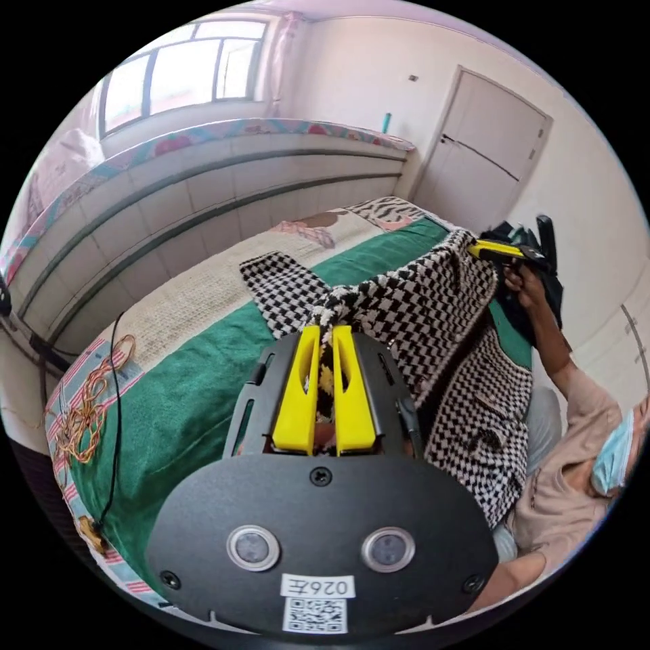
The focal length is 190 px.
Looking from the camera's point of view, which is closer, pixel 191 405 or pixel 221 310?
pixel 191 405

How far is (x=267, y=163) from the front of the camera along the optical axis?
81.2 cm

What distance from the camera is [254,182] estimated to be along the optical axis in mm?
851

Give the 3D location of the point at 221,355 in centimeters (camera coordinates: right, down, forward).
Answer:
(-20.5, 4.9, 33.4)

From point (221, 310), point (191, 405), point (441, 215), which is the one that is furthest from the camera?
point (441, 215)

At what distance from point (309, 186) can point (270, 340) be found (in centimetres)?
134.0

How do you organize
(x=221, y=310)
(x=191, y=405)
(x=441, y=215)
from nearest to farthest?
(x=191, y=405) → (x=221, y=310) → (x=441, y=215)

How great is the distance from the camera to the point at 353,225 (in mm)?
705

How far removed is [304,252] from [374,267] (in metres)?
0.221

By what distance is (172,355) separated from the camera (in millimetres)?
319

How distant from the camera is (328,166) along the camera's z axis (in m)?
1.142

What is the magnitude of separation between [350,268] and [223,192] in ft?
2.797

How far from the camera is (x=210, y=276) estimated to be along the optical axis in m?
0.464

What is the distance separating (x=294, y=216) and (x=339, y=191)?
54.5cm

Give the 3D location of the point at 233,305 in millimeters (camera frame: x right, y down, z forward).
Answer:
(-226, -60, 427)

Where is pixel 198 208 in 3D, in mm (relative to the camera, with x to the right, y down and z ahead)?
(-654, -610, 717)

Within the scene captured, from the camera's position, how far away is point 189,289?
0.429 metres

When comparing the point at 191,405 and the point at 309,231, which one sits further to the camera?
the point at 309,231

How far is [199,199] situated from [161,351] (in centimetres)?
82.4

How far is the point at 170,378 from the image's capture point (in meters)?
0.291

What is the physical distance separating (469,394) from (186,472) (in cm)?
63.0

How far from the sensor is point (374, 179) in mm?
1682

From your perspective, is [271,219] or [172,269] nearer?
[172,269]
